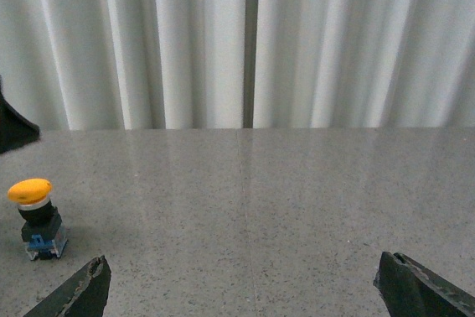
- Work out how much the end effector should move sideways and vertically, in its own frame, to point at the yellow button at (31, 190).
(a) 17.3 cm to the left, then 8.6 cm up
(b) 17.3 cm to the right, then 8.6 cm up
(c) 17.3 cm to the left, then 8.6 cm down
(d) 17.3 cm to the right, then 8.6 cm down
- c
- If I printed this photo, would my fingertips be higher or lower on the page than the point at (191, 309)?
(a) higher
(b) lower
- a
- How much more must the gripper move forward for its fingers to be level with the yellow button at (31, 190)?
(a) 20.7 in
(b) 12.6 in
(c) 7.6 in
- c
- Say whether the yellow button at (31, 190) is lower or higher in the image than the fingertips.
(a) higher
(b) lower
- a
